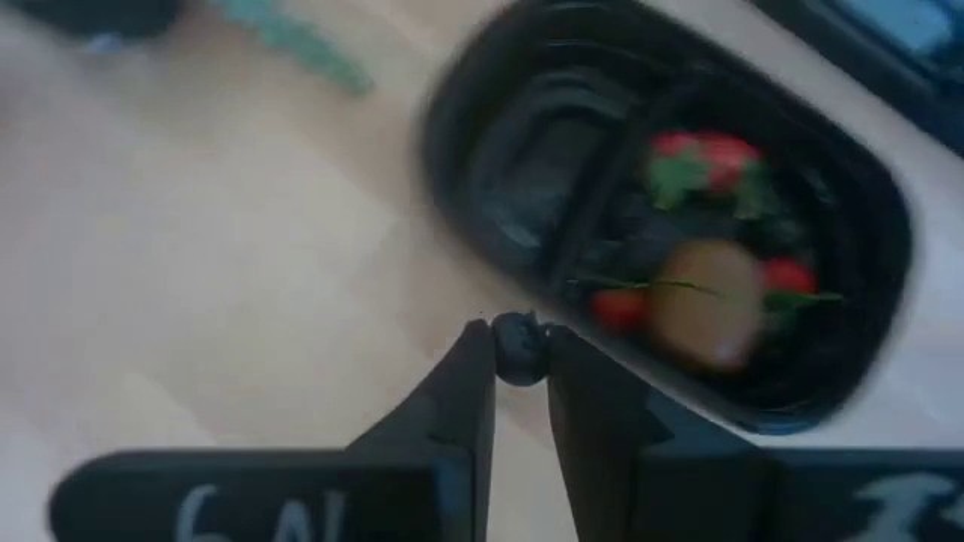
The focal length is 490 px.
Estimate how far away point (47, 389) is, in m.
0.23
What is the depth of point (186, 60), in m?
0.26
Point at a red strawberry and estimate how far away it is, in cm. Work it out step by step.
Location: (618, 303)
Edge pixels: (592, 311), (645, 311)
Size in the image = 645 - 592 = 53 px
Real size ≈ 2.5 cm
Depth = focal length × real size / size in the image = 490 × 2.5 / 53 = 23.1 cm
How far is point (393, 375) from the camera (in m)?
0.24
